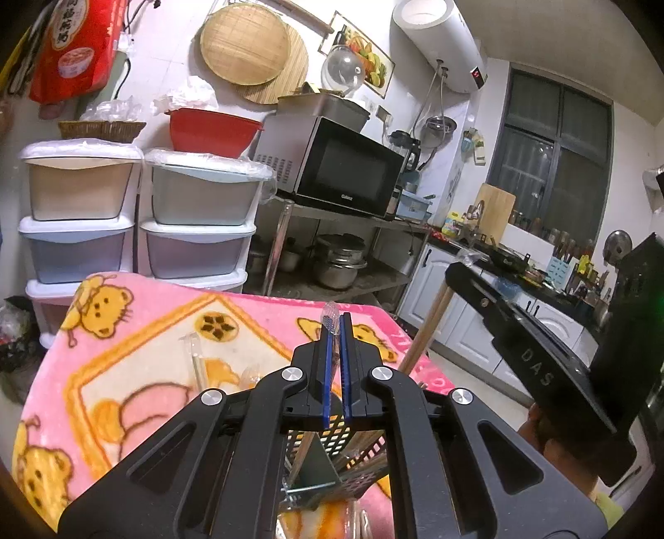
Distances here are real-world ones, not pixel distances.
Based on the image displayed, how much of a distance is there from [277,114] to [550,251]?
6.771 ft

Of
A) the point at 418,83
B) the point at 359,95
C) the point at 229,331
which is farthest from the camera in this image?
the point at 418,83

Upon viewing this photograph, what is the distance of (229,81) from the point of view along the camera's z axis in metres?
0.676

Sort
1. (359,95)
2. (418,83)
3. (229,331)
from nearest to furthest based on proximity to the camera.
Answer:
(229,331)
(359,95)
(418,83)

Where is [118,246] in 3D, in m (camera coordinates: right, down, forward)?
(-0.541, -0.047, 0.481)

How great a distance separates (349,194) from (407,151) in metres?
0.511

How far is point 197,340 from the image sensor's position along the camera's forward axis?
40.2 centimetres

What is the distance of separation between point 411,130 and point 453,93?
59.6 centimetres

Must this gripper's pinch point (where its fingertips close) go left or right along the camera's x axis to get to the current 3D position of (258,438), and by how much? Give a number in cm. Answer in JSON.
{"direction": "left", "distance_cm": 1.8}

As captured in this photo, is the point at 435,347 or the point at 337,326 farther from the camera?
the point at 435,347

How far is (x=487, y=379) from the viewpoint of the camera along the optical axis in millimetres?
1372

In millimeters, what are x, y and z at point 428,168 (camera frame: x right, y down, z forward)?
(755, -751, 1796)

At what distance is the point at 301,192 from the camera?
752 millimetres

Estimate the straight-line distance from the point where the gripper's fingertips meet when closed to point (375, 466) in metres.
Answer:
0.176

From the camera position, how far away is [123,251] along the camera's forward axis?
50.9 cm

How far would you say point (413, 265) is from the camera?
1.671 metres

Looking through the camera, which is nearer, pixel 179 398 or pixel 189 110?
pixel 179 398

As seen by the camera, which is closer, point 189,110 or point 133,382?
point 133,382

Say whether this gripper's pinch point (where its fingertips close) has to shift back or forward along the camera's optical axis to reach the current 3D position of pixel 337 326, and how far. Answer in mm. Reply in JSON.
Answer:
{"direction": "back", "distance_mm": 20}

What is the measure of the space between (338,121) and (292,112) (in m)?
0.186

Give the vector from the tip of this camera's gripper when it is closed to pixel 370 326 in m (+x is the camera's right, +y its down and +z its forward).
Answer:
(0.103, 0.127, 0.520)

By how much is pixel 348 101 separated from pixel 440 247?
1.164m

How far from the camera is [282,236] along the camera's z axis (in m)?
0.737

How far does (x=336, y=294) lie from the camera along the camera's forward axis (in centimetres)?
110.0

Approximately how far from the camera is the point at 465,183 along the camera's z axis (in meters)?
1.890

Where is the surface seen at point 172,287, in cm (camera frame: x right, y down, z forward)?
(-36.6, 5.2, 50.9)

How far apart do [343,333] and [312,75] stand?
1218 millimetres
